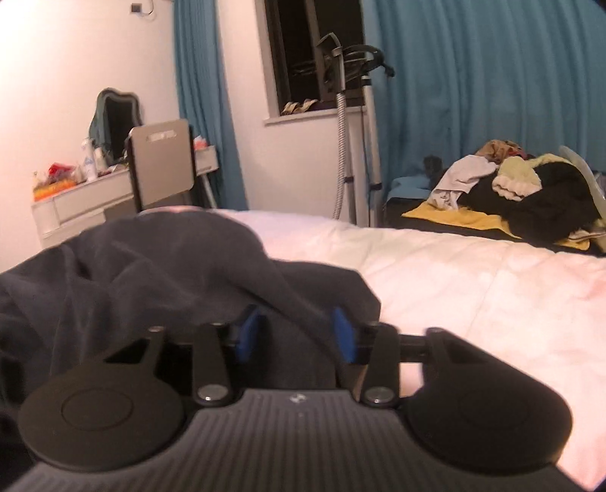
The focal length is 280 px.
camera range gap the spot at (213, 101) over the chair at (163, 167)	19.2 inches
farther from lens, the white dresser at (80, 204) or the bed at (474, 288)	the white dresser
the chair at (163, 167) ↔ the white dresser at (80, 204) distance	18.1 inches
lens-to-spot at (470, 138) distance	39.7 inches
estimated depth of the spot at (289, 412)	2.0 inches
straight-line distance the spot at (273, 3) to the bed at (474, 288)	75.7 inches
the spot at (206, 30) z distance from camera	54.7 inches
